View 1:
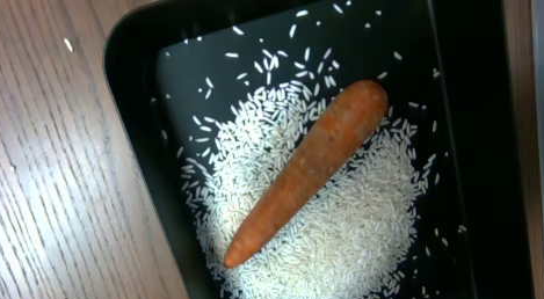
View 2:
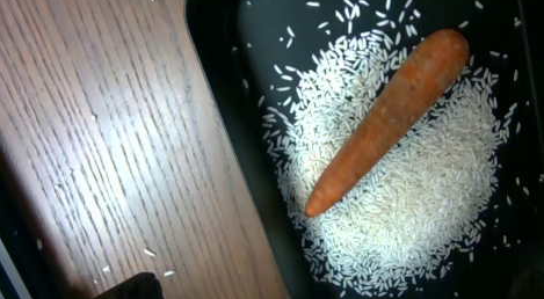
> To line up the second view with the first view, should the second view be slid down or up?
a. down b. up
a.
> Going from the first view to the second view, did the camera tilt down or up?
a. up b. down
b.
